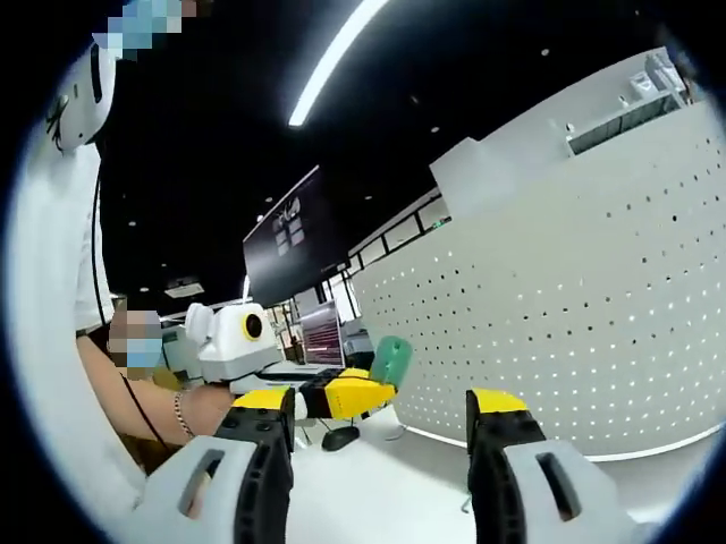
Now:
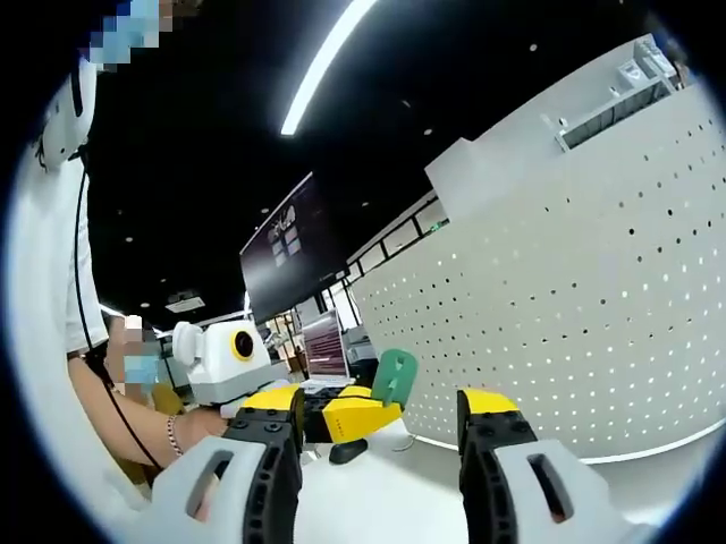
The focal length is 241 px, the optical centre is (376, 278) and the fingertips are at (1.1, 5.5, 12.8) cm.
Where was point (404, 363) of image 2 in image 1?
[400, 348]
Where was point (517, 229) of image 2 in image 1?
[519, 228]
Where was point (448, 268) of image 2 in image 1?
[448, 263]
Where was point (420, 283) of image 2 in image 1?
[418, 278]
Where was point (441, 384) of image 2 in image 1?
[433, 376]
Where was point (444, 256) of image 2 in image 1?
[444, 252]
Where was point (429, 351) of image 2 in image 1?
[423, 344]
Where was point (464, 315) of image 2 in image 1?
[458, 310]
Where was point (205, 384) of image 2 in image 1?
[215, 362]
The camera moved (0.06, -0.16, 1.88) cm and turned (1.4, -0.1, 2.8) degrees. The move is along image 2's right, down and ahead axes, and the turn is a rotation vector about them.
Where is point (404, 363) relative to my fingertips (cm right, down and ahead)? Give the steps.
In image 1: (400, 348)
Lens distortion: too large to triangulate
Depth by eye ~ 14.7 cm
Right of the camera ~ 1.8 cm
Down from the camera ~ 5.5 cm
Offset = (right, down, depth) - fingertips = (1.8, 5.5, 14.7) - (1.1, 5.5, 12.8) = (0.7, 0.0, 1.9) cm
Between the fingers? no
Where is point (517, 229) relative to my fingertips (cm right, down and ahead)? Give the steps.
In image 1: (519, 228)
Lens distortion: too large to triangulate
Depth by eye ~ 21.5 cm
Right of the camera ~ 14.6 cm
Down from the camera ~ -5.1 cm
Offset = (right, down, depth) - fingertips = (14.6, -5.1, 21.5) - (1.1, 5.5, 12.8) = (13.5, -10.6, 8.7) cm
Between the fingers? no
